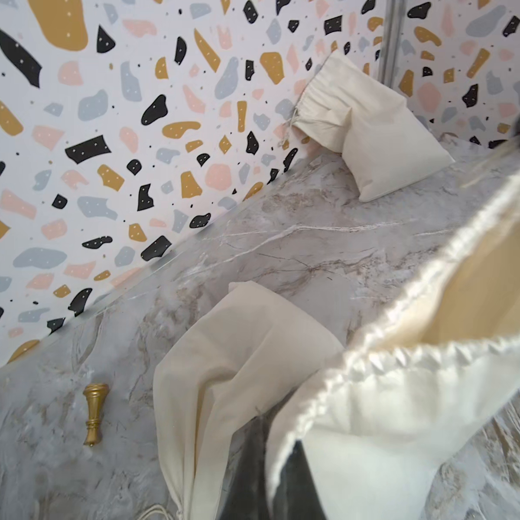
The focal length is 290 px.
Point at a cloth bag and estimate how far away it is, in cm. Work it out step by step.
Position in the image: (352, 114)
Edge pixels: (316, 74), (412, 183)
Size in the image = sqrt((412 - 316)^2 + (183 - 74)^2) = 145 px
Real size: about 27.9 cm
Depth = focal length * real size / size in the image = 290 * 27.9 / 145 = 55.8 cm
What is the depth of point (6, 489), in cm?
34.3
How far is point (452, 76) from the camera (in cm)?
63.3
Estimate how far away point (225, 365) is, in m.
0.308
